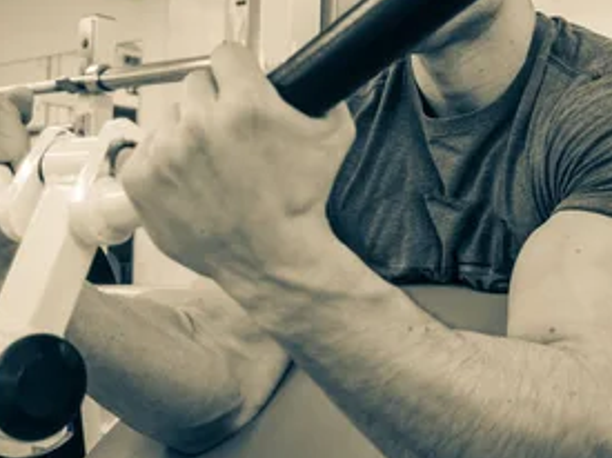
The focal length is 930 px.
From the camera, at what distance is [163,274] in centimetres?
593

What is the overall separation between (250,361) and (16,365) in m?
0.45

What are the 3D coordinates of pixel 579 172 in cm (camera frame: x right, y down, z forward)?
(24, -5, 80)

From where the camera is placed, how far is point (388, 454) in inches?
24.5

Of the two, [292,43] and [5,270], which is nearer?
[5,270]

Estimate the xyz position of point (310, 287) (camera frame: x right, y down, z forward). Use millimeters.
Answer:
(3, 35, 553)

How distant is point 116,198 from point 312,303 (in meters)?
0.13

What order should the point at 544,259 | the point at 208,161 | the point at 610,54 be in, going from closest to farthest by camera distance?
the point at 208,161
the point at 544,259
the point at 610,54

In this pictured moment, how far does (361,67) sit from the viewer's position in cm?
49

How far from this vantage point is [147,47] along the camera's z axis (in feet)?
19.5

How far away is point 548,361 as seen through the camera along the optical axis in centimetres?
65

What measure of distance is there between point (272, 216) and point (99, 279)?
68cm

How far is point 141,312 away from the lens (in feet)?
3.00

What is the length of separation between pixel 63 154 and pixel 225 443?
0.41 metres

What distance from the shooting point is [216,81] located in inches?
20.3

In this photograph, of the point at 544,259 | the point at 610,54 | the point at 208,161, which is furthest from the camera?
the point at 610,54

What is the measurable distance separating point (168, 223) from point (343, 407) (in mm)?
166

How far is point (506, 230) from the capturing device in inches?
36.0

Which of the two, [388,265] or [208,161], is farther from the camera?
[388,265]

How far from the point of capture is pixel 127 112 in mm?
3495

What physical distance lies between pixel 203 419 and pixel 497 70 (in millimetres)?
472

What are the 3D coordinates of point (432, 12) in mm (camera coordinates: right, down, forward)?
(63, -108, 456)

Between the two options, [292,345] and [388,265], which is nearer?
[292,345]
